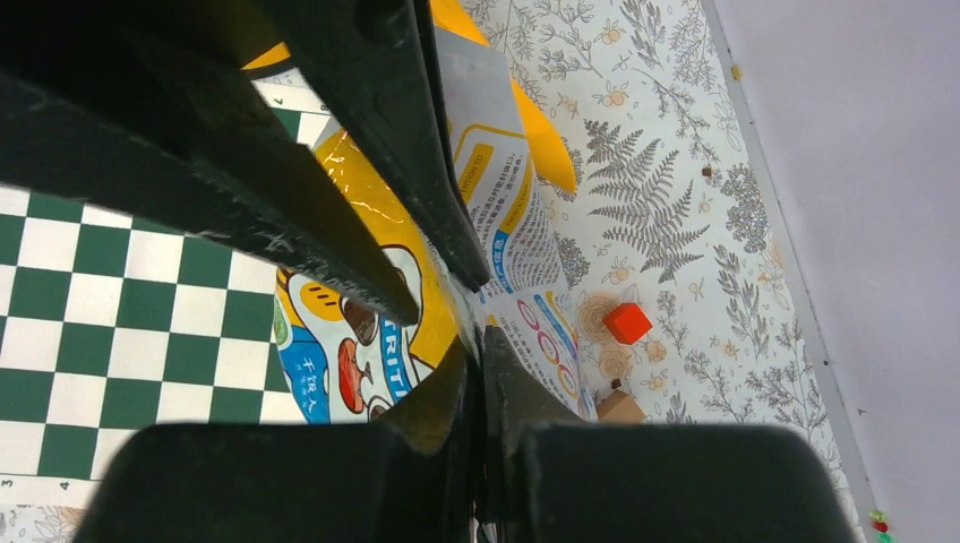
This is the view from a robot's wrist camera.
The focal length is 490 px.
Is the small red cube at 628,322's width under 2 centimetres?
No.

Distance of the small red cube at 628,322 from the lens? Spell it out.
Thirty-nine centimetres.

